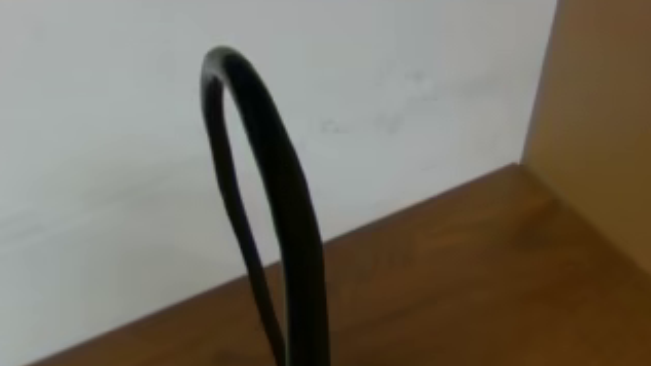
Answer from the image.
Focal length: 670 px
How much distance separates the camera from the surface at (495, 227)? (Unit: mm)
692 millimeters

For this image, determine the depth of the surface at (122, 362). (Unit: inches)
22.3 inches

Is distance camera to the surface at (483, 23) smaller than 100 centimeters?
Yes

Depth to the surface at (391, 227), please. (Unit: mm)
692 millimeters

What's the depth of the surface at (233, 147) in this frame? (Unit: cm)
53.5 centimeters

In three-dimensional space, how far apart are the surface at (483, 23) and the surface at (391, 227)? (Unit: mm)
217 millimeters

